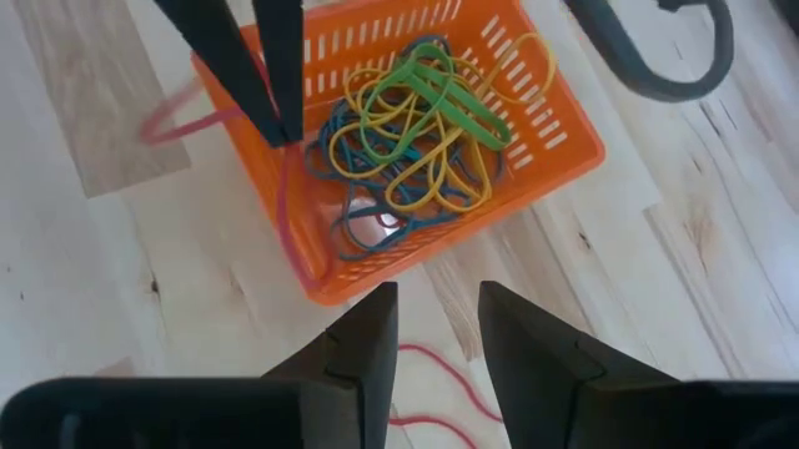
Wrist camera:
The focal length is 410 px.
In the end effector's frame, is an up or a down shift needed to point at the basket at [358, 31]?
Up

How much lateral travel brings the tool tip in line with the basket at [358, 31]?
Left: 0.031 metres

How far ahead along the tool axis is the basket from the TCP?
0.119 metres

